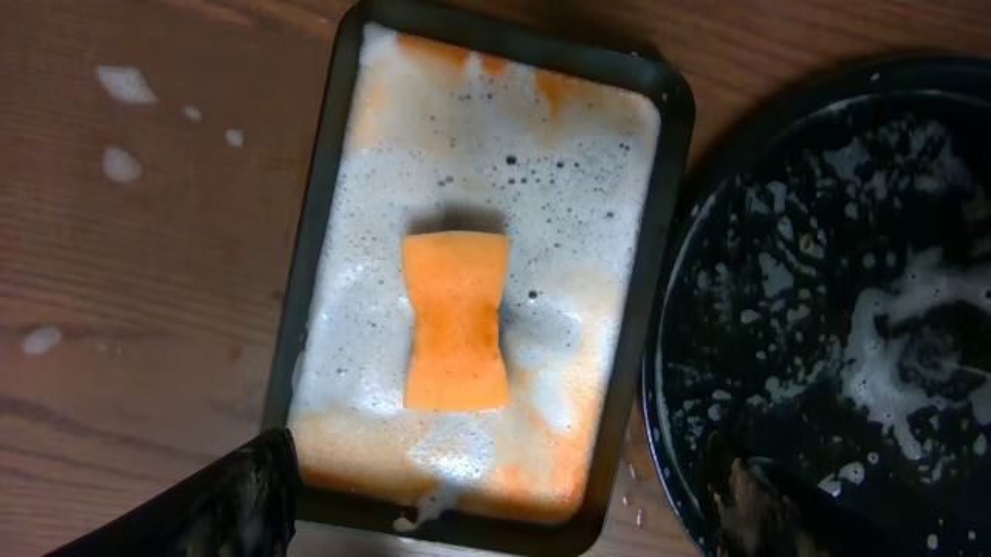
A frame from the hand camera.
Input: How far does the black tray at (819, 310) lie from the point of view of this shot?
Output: 0.307m.
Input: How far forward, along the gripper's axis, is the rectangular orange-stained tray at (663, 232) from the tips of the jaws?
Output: 0.203m.
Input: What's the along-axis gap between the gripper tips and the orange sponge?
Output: 0.158m.
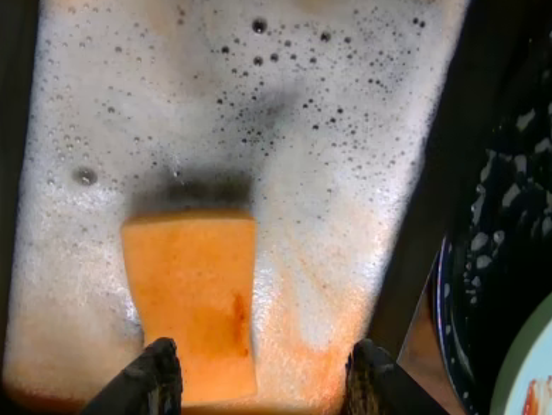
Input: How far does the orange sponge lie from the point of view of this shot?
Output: 0.199m.
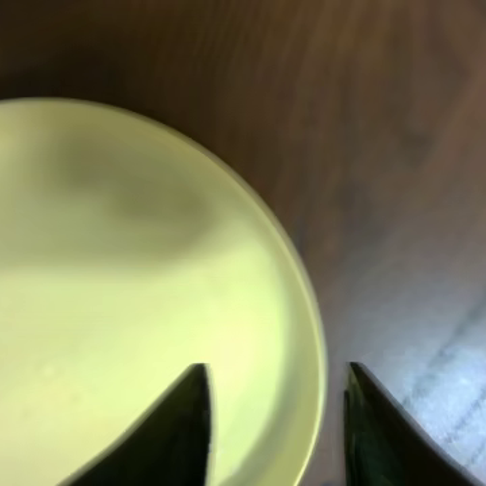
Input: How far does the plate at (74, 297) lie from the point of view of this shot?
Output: 0.166m.
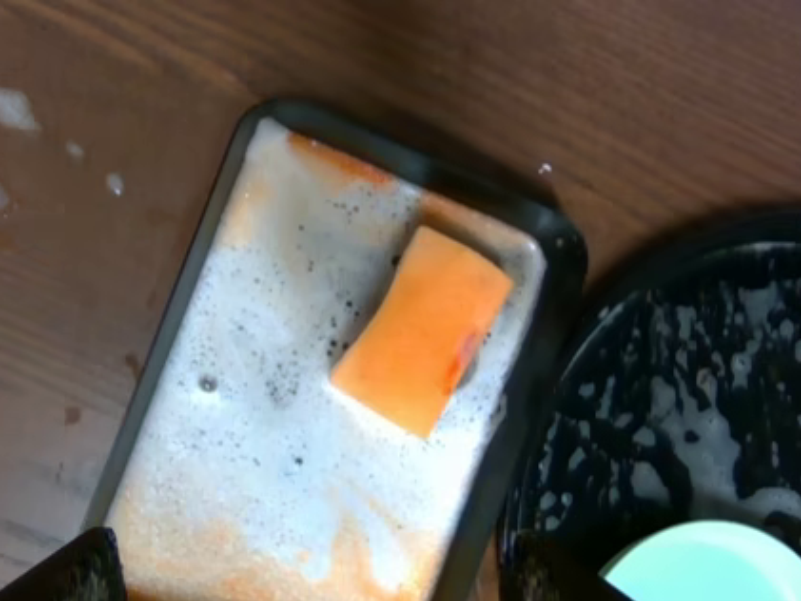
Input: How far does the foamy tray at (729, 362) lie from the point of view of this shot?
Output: 0.353m.
